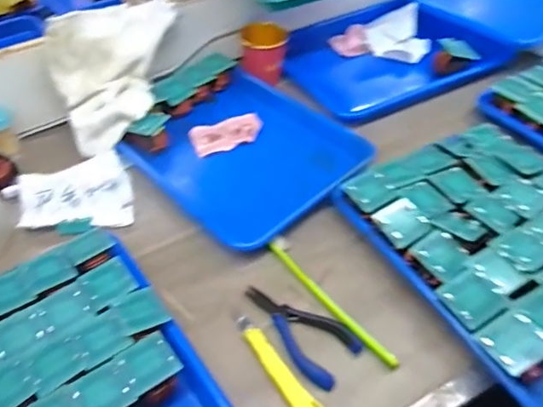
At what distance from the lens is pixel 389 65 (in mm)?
875

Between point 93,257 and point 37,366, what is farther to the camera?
point 93,257

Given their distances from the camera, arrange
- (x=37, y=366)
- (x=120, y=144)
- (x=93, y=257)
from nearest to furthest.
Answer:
(x=37, y=366)
(x=93, y=257)
(x=120, y=144)

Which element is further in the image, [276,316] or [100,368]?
[276,316]

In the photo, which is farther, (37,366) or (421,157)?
(421,157)

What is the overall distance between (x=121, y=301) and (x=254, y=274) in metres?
0.157

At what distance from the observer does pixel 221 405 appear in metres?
0.428

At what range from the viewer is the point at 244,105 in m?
0.751

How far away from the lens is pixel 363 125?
0.764m

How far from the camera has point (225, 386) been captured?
0.462 metres

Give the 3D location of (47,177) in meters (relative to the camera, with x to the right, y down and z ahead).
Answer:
(-0.299, -0.035, 0.608)

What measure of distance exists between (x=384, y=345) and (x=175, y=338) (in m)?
0.209

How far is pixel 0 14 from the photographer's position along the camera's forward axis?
0.907 meters

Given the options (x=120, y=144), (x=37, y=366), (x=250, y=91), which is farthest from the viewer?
(x=250, y=91)

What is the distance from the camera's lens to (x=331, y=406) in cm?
45.8

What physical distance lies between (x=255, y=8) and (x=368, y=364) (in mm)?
685

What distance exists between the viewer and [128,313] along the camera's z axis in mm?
451

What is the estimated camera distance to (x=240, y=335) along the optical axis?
0.494 m

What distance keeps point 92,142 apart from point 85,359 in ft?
1.103

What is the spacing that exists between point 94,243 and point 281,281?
0.211m

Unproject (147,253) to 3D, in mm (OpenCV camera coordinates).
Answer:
(-150, 60, 568)

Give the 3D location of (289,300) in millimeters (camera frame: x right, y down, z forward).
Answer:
(17, 104, 526)

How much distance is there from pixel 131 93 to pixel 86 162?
122 millimetres
